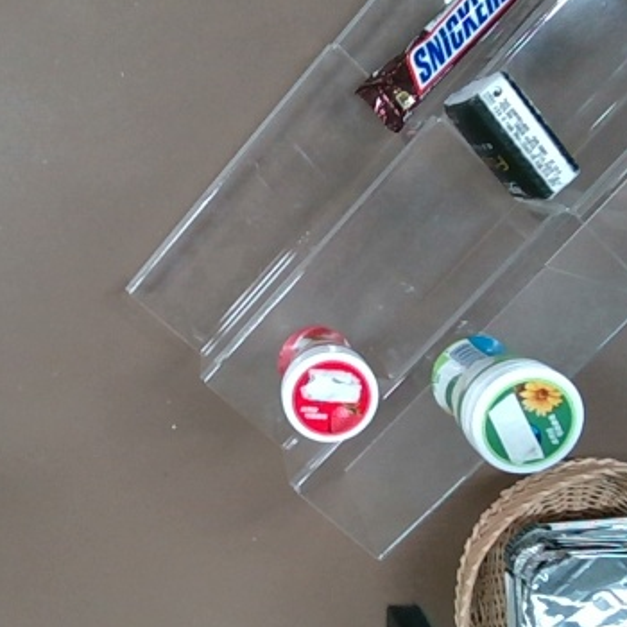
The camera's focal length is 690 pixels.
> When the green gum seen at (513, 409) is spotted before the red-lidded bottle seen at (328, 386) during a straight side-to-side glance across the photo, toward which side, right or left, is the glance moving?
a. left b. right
a
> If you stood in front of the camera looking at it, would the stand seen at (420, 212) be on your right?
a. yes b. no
b
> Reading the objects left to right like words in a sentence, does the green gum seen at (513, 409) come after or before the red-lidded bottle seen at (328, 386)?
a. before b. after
b
